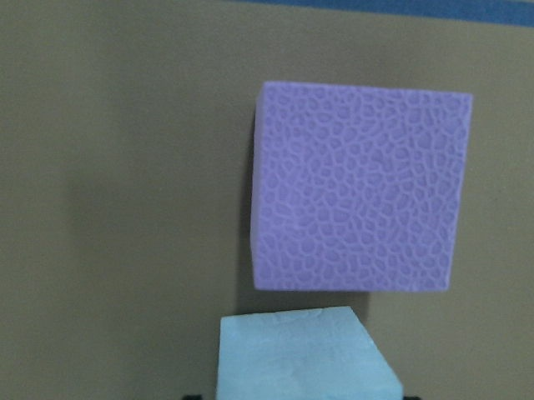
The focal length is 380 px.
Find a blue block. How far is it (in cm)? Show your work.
Pixel: (300, 353)
Edge pixels: (219, 353), (380, 353)
Span in pixels = 380 − 219 = 161 px
Real span ≈ 6.0 cm
Depth = focal length × real span / span in pixels = 380 × 6.0 / 161 = 14.2 cm
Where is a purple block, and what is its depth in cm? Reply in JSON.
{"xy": [358, 192], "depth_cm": 11.2}
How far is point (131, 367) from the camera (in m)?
0.181
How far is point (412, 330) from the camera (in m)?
0.189
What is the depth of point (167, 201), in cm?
16.8
